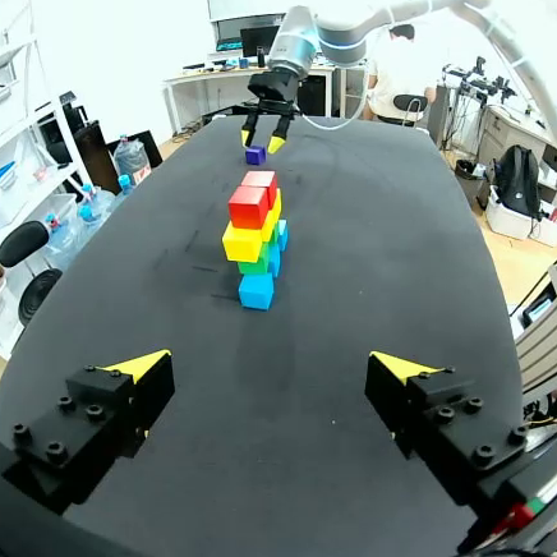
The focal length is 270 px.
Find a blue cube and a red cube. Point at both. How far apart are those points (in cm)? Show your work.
Blue cube: at (254, 286), depth ≈ 28.4 cm
Red cube: at (249, 201), depth ≈ 24.2 cm
Offset in the image plane ≈ 8.2 cm
Depth offset = 28.4 − 24.2 = 4.2 cm
Straight-line distance = √(offset in the image plane² + depth offset²) = √(8.2² + 4.2²) = 9.2 cm
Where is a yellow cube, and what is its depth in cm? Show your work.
Pixel: (240, 242)
Opposite edges: (223, 240), (260, 249)
Size in pixels = √((260 − 223)² + (249 − 240)²) = 38 px
Actual size ≈ 3.6 cm
Distance = focal length × actual size ÷ size in pixels = 270 × 3.6 ÷ 38 = 25.6 cm
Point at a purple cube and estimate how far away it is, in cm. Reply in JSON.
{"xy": [254, 155], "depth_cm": 51.8}
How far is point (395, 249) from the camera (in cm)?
34.5
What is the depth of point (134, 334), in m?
0.285
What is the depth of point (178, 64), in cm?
242.8
